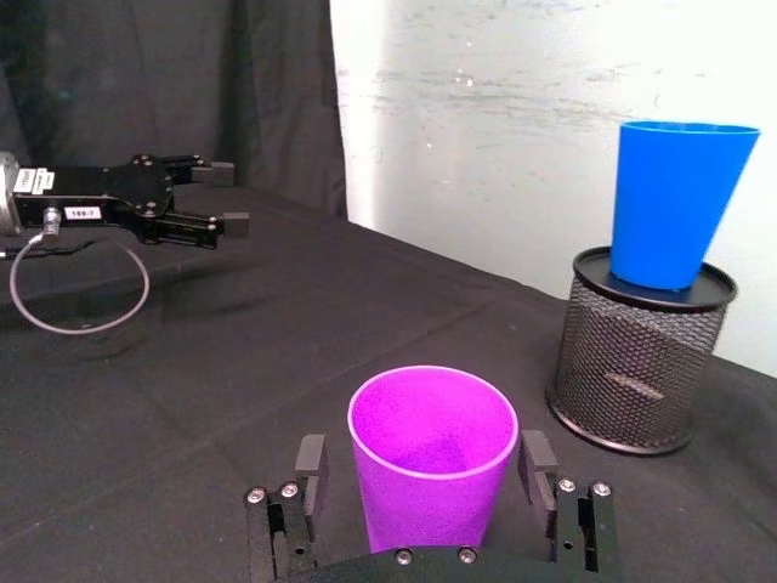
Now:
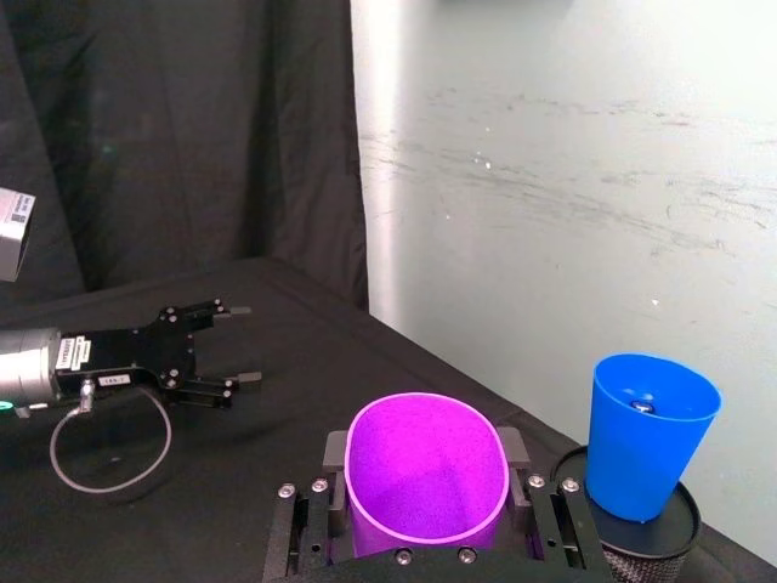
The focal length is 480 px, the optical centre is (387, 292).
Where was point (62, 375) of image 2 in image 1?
[22, 198]
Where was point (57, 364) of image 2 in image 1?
[15, 188]
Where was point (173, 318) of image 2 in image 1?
[148, 163]
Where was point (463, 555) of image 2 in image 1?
on the gripper
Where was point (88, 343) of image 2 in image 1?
[50, 174]
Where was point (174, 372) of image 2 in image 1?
[151, 204]
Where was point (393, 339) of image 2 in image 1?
[382, 239]
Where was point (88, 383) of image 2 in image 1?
[52, 210]
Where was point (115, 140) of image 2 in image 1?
[75, 45]
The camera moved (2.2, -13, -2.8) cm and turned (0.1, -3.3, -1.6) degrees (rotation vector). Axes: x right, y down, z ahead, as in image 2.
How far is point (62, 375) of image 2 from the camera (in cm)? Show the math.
Same point in image 1: (22, 198)
Lens distortion: small
Without the rotation = (22, 198) rotated by (-0.1, 3.3, 1.6) degrees = (67, 193)
Disparity in y = 193 − 375 = -182 px
Pixels from centre = 193 − 292 = -99 px
Depth = (focal length × move down − pixels from centre × move ahead) / disparity = (480 × (-13) − (-99) × (-2.8)) / (-182) = (-6240 − 277.2) / (-182) = -6517.2 / (-182) = 35.8 cm
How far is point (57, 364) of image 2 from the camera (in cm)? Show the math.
Same point in image 1: (15, 188)
Lens distortion: small
Without the rotation = (15, 188) rotated by (-0.1, 3.3, 1.6) degrees = (60, 184)
Disparity in y = 184 − 364 = -180 px
Pixels from centre = 184 − 292 = -108 px
Depth = (focal length × move down − pixels from centre × move ahead) / disparity = (480 × (-13) − (-108) × (-2.8)) / (-180) = (-6240 − 302.4) / (-180) = -6542.4 / (-180) = 36.3 cm
